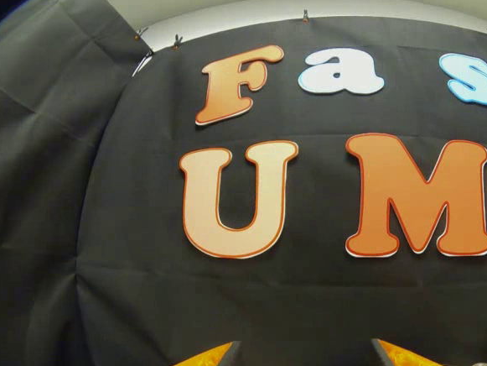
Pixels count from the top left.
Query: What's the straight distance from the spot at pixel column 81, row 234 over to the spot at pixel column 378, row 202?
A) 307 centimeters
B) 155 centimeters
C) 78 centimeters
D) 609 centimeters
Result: C) 78 centimeters
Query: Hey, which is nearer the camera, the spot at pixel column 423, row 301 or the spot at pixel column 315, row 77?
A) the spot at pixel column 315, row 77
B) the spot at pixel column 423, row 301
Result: B) the spot at pixel column 423, row 301
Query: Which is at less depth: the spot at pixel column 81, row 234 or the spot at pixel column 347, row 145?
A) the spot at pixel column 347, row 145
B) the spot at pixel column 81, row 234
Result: A) the spot at pixel column 347, row 145
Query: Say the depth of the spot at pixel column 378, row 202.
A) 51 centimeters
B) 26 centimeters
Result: A) 51 centimeters
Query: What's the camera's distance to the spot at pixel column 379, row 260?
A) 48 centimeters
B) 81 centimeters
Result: A) 48 centimeters
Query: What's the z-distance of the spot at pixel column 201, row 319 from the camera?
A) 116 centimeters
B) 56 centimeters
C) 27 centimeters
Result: B) 56 centimeters
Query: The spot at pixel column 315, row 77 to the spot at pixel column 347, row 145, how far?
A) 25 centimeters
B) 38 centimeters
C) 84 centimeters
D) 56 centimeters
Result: A) 25 centimeters
